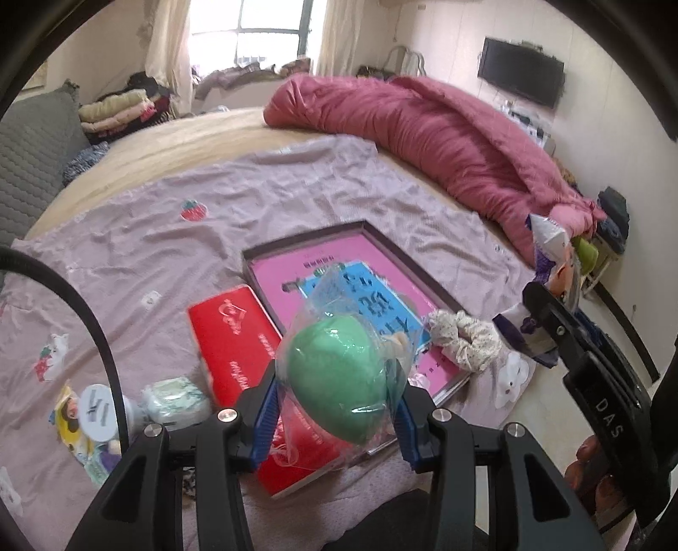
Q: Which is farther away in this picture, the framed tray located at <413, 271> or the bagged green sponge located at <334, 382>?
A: In this photo, of the framed tray located at <413, 271> and the bagged green sponge located at <334, 382>, the more distant one is the framed tray.
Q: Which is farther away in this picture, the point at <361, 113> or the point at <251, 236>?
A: In this photo, of the point at <361, 113> and the point at <251, 236>, the more distant one is the point at <361, 113>.
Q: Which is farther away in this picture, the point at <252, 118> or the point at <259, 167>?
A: In this photo, of the point at <252, 118> and the point at <259, 167>, the more distant one is the point at <252, 118>.
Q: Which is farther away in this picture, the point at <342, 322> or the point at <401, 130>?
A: In this photo, of the point at <342, 322> and the point at <401, 130>, the more distant one is the point at <401, 130>.
